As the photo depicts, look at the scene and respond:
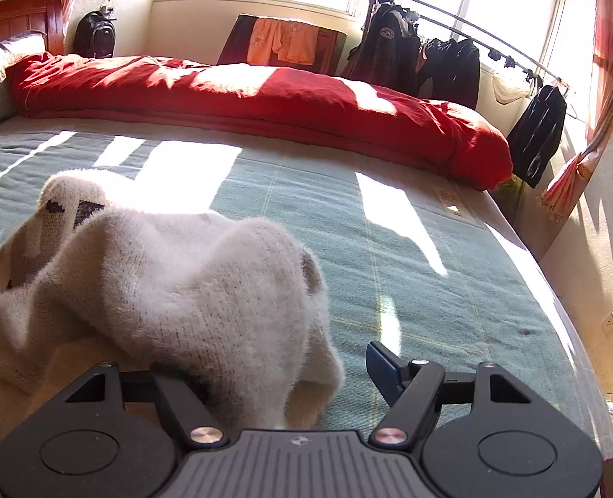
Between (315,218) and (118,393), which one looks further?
(315,218)

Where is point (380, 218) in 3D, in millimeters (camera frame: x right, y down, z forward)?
(125, -53, 519)

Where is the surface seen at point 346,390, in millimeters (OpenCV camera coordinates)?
(36, 123, 252)

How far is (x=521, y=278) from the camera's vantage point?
0.51 metres

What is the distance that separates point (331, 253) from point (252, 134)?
46.2cm

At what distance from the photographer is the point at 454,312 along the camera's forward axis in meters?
0.37

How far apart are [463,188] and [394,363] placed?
845 millimetres

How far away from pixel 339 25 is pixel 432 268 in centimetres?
219.1

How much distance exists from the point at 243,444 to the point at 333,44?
1951 millimetres

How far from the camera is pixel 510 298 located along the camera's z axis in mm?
439

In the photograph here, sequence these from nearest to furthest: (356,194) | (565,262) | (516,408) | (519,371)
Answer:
1. (516,408)
2. (519,371)
3. (356,194)
4. (565,262)

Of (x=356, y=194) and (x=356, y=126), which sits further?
(x=356, y=126)

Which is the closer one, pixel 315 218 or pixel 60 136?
pixel 315 218

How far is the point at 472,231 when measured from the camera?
23.59 inches

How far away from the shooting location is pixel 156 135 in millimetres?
648

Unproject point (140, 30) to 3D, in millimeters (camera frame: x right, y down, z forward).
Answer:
(-1281, -1770, 1758)

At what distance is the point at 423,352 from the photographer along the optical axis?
306 mm

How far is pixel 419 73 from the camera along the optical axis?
6.243 ft

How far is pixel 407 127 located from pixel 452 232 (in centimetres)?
32.8

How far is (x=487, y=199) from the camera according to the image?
0.82m

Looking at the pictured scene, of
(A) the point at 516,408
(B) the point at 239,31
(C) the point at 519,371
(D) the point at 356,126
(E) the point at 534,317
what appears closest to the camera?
(A) the point at 516,408

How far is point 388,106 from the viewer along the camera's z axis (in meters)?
0.76

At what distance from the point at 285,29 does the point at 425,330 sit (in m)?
1.75
